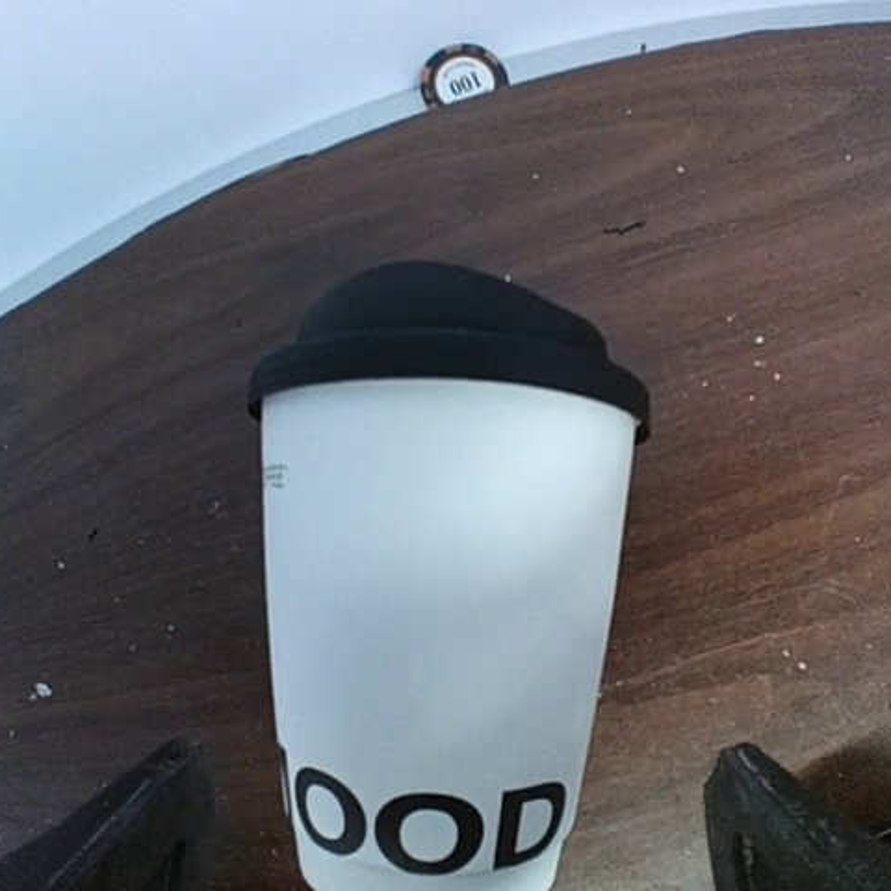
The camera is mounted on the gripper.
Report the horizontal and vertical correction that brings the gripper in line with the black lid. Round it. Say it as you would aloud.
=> One centimetre left and seven centimetres up.
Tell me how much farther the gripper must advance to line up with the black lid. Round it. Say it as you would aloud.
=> Four centimetres.
